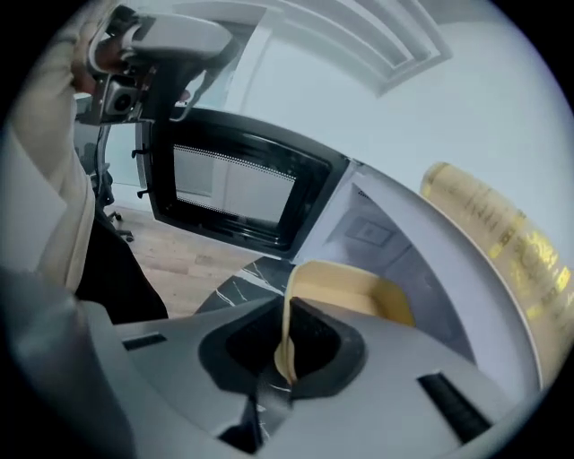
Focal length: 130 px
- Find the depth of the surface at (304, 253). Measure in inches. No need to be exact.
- About 11 in.
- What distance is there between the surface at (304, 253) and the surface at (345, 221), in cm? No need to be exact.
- About 11 cm.
